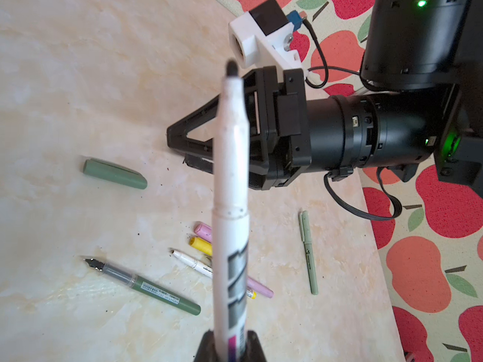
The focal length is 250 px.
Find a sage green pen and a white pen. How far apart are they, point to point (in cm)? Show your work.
Sage green pen: pixel (129, 279), depth ~ 22.5 cm
White pen: pixel (197, 265), depth ~ 27.8 cm
Difference across the image ~ 5.4 cm
Depth difference = 27.8 - 22.5 = 5.3 cm
Distance = sqrt(difference across the image**2 + depth difference**2) = sqrt(5.4**2 + 5.3**2) = 7.6 cm
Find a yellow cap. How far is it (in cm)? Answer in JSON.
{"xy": [197, 243], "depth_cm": 28.5}
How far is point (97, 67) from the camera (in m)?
0.268
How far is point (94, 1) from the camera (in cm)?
28.6
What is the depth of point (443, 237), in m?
0.665
